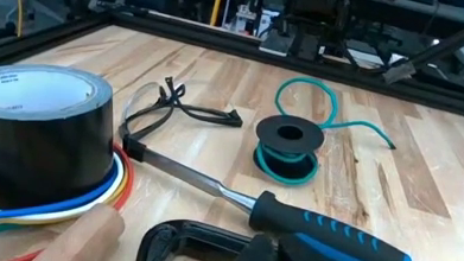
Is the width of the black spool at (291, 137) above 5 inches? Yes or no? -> No.
